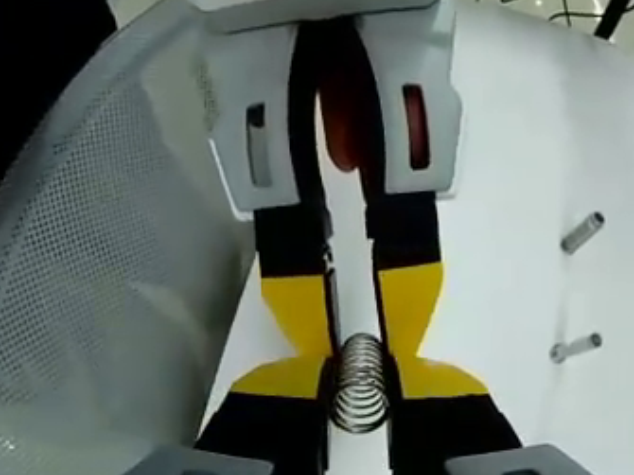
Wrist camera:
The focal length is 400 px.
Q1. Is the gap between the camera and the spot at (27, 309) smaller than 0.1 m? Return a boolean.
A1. false

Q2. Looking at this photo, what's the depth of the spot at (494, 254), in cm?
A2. 31.6

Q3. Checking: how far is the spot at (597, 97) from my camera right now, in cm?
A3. 39.0

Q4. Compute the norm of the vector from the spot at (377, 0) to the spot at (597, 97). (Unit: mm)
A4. 452

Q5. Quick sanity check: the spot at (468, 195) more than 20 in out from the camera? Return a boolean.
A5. false

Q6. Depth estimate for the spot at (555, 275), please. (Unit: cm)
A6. 30.4

